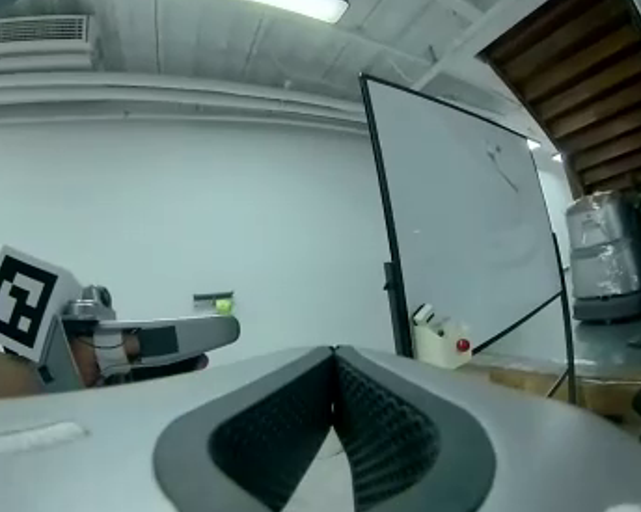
Please tell me the depth of the point at [474, 62] as seen from the camera.
Estimated at 1.76 m.
the depth at the whiteboard at pixel [470, 226]?
Roughly 0.86 m.
Tell me which of the point at [464, 127] and the point at [125, 58] is more distant from the lens.
The more distant is the point at [125, 58].
distance from camera to the point at [295, 231]?
Roughly 2.41 m.
For this image, determine the depth of the point at [148, 58].
It's roughly 1.68 m from the lens.
What depth does the camera see the point at [112, 183] at?
Around 1.90 m.
depth of the point at [163, 142]
It's about 2.07 m away.
